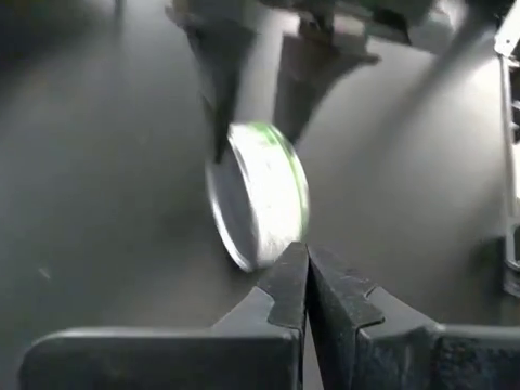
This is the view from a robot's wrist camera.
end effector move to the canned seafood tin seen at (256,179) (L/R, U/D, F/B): left 0.8 inches, then up 0.3 inches, then forward 2.4 inches
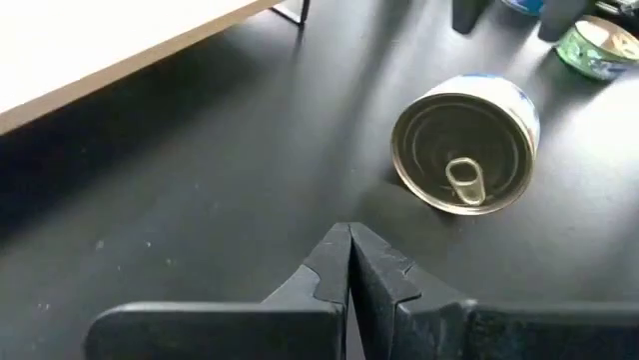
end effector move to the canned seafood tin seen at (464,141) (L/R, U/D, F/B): right 2.8 inches, then up 0.6 inches, then forward 3.3 inches
